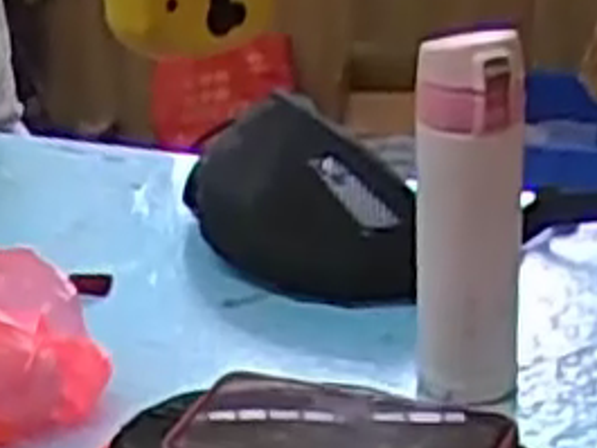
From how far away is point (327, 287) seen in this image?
3.146ft

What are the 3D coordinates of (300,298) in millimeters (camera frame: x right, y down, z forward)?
(1, 52, 965)

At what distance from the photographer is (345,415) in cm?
67.4

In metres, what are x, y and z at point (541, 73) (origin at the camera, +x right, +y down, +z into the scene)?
(0.449, -0.280, 2.580)

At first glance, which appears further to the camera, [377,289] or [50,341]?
[377,289]

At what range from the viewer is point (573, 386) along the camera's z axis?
2.727 feet

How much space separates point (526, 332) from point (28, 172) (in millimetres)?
492

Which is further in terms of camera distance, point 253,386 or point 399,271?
point 399,271

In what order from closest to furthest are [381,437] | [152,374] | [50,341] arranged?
[381,437] < [50,341] < [152,374]

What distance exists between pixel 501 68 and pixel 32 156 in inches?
23.50

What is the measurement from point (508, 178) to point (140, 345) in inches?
10.82

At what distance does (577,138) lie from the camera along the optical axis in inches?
104.31

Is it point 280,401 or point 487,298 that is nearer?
point 280,401

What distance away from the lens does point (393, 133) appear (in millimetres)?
2762

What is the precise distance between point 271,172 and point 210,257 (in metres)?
0.087

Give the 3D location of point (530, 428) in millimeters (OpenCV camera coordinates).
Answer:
(133, 118, 798)

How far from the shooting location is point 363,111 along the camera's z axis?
2780mm

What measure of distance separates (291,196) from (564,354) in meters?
0.237

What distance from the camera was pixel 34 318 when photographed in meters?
0.791

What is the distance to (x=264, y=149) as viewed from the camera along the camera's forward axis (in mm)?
1021

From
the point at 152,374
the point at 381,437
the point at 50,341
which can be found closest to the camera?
the point at 381,437

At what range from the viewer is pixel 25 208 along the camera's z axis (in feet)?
3.746

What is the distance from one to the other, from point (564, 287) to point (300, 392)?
33.3cm
